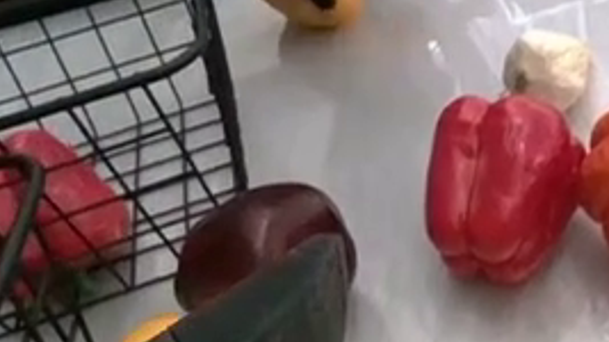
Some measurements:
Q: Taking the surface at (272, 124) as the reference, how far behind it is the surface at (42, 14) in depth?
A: by 24.6 cm
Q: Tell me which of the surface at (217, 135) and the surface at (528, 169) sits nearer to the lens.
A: The surface at (528, 169) is closer.
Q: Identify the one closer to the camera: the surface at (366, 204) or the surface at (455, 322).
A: The surface at (455, 322), I think.
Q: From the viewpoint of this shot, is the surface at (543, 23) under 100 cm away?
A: yes
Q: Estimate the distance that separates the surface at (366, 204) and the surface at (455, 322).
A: The distance is about 9.9 cm.
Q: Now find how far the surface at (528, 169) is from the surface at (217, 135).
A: About 24.9 cm apart.
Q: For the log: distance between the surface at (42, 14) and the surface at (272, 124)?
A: Looks like 34.6 cm.
